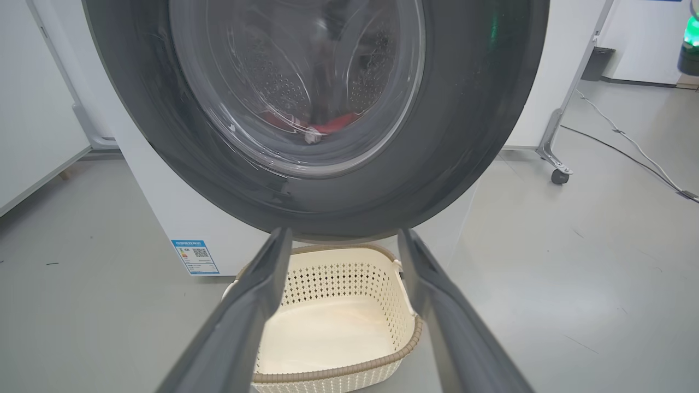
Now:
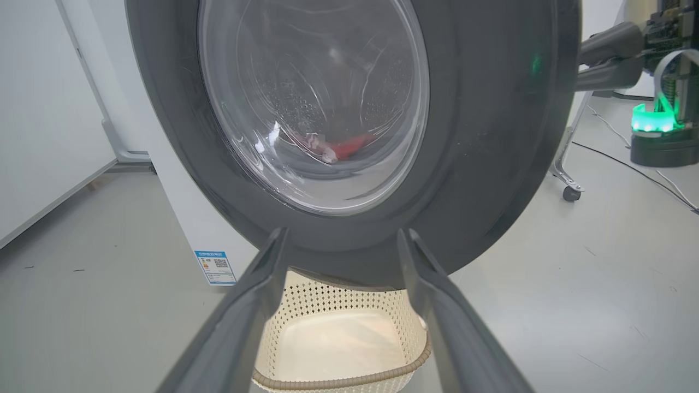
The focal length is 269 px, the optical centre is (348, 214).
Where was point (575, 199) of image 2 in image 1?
[564, 182]
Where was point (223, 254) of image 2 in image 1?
[202, 243]
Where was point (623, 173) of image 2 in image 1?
[611, 156]
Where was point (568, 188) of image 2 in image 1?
[556, 170]
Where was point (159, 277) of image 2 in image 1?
[137, 268]
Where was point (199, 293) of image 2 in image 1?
[180, 284]
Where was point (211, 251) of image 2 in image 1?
[189, 240]
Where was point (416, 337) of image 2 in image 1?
[405, 323]
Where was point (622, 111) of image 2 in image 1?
[609, 95]
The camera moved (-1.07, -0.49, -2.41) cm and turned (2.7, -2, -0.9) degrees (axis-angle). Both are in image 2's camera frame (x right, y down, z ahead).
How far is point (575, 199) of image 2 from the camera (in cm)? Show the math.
In image 1: (564, 182)
Lens distortion: too large to triangulate
Depth by eye ≈ 99.3 cm
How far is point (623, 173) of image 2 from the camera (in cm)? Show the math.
In image 1: (611, 156)
Lens distortion: too large to triangulate
Depth by eye ≈ 121.2 cm
